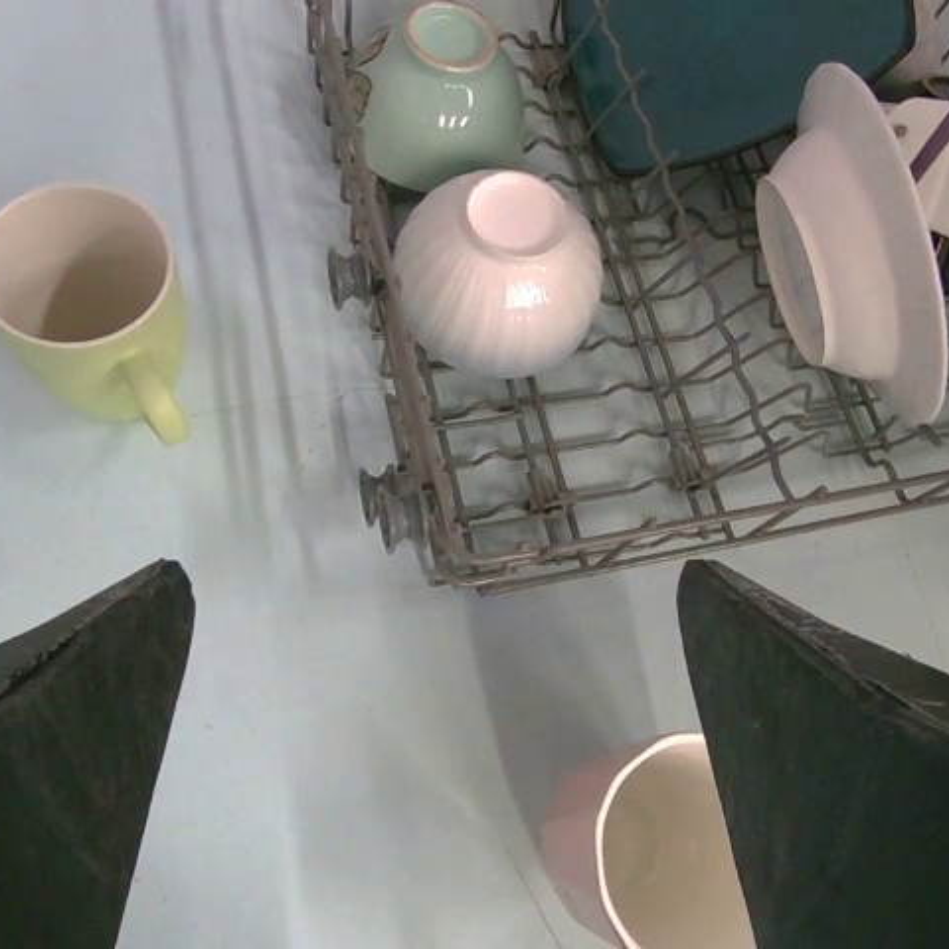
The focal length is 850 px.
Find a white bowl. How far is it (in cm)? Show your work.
Pixel: (499, 267)
Edge pixels: (481, 173), (517, 375)
Size in pixels = √((517 − 481)² + (375 − 173)²) = 205 px
Actual size ≈ 10.4 cm
Distance = focal length × actual size / size in pixels = 850 × 10.4 / 205 = 43.1 cm
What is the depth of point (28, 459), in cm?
42.3
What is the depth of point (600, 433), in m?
0.48
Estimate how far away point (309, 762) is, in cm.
39.4
